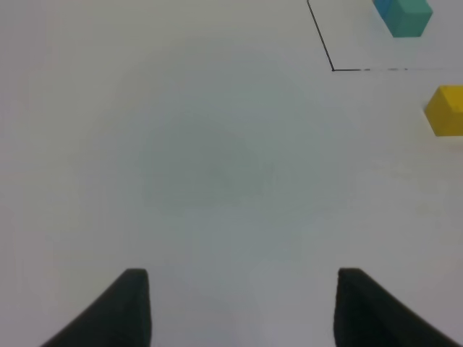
### how far the yellow block from gripper fingers
42.2 cm.

